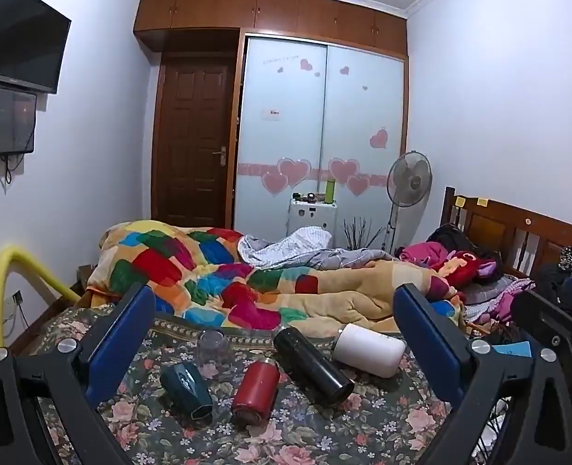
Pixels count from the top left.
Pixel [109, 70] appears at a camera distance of 5.1 ft.
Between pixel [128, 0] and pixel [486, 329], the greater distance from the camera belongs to pixel [128, 0].
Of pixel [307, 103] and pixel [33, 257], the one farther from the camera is pixel [307, 103].
